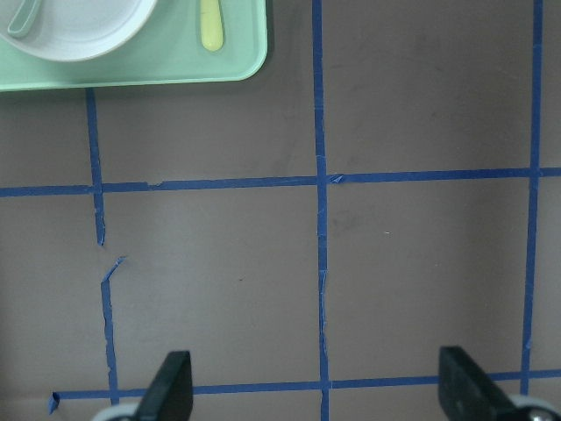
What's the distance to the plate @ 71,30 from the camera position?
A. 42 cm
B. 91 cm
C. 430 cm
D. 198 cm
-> A. 42 cm
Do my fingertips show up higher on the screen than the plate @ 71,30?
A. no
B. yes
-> A. no
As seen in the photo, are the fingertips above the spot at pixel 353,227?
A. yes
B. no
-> B. no
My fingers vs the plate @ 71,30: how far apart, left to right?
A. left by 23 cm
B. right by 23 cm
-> A. left by 23 cm
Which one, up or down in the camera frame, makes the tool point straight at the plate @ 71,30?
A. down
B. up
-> B. up
